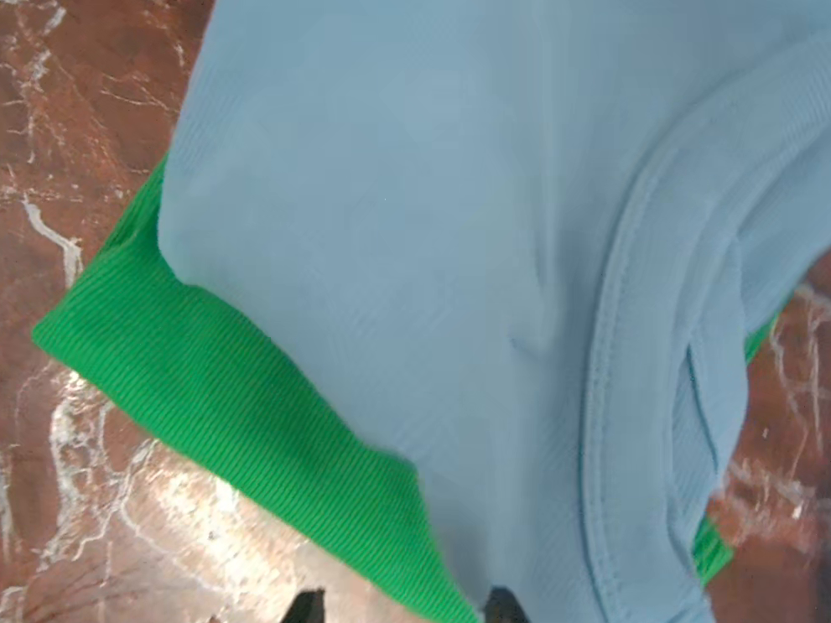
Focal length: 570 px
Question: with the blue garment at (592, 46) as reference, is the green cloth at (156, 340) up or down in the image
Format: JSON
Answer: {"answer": "down"}

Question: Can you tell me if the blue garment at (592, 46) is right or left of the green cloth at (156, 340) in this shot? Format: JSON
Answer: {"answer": "right"}

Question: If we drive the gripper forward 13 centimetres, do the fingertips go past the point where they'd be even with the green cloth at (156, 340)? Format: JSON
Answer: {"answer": true}

